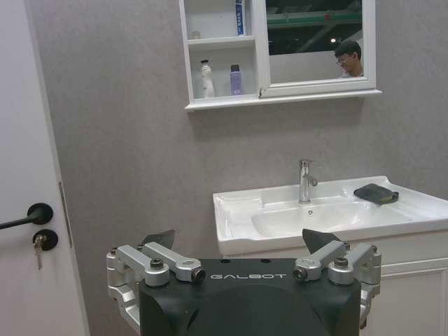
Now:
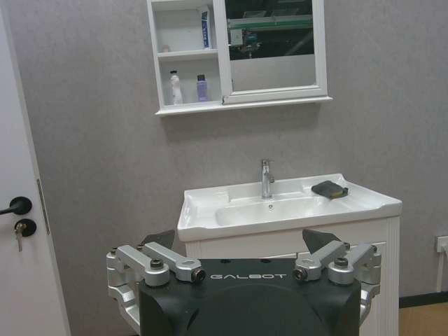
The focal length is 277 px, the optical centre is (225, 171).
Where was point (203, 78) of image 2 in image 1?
[237, 69]
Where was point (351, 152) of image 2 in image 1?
[397, 152]
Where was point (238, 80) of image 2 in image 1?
[276, 71]
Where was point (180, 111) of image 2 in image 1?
[212, 105]
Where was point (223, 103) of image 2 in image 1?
[260, 96]
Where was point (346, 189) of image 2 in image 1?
[397, 193]
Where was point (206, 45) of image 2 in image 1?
[241, 32]
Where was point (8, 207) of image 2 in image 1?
[25, 216]
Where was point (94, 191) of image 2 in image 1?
[114, 194]
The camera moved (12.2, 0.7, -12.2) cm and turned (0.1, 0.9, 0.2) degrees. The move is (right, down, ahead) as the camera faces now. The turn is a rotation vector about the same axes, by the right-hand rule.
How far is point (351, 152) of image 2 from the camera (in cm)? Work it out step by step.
Match in image 1: (397, 152)
Lens distortion: small
Without the rotation = (397, 152) rotated by (-0.1, -0.9, -0.2) degrees = (391, 152)
Shift in x = 391 - 351 = 40 px
Pixels from centre = 391 - 225 = 166 px
Depth = (focal length · move right - pixels from centre · move ahead) / shift = (277 · 12.2 - 166 · (-12.2)) / 40 = (3379.4 - (-2025.2)) / 40 = 5404.6 / 40 = 135.1 cm
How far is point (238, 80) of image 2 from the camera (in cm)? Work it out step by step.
Match in image 1: (276, 71)
Lens distortion: small
Without the rotation = (276, 71) rotated by (-0.1, -0.9, -0.2) degrees = (271, 72)
Shift in x = 271 - 238 = 33 px
Pixels from centre = 271 - 225 = 46 px
Depth = (focal length · move right - pixels from centre · move ahead) / shift = (277 · 12.2 - 46 · (-12.2)) / 33 = (3379.4 - (-561.2)) / 33 = 3940.6 / 33 = 119.4 cm
